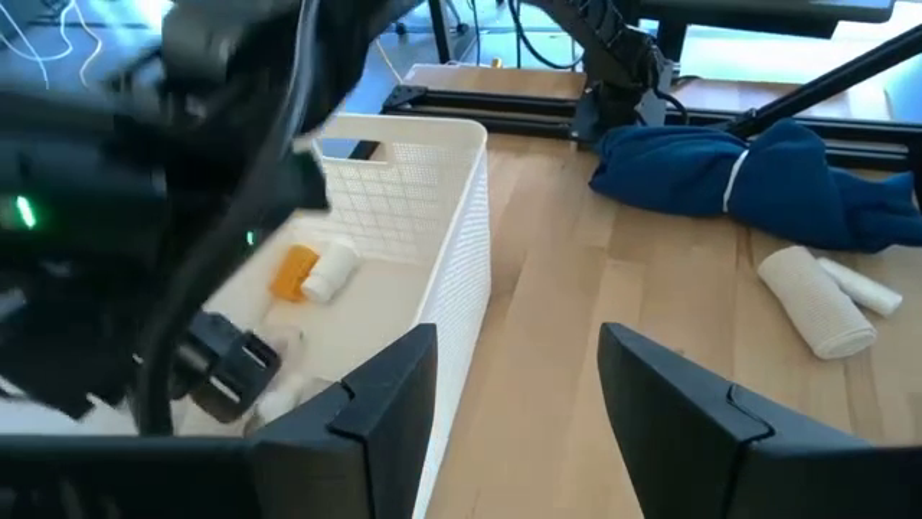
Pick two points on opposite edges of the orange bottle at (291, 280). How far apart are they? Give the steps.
Actual span: about 7.1 cm
Endpoints: (284, 300), (303, 246)
Apparent span = sqrt((303 - 284)^2 + (300 - 246)^2) = 57 px
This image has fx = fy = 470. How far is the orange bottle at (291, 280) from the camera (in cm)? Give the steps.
Distance from the camera = focal length * actual span / apparent span = 470 * 7.1 / 57 = 58.5 cm
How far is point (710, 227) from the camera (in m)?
0.562
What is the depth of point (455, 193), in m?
0.465
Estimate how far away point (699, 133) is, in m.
0.547
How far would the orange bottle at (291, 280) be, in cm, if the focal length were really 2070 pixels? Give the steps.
Distance from the camera = focal length * actual span / apparent span = 2070 * 7.1 / 57 = 257.8 cm
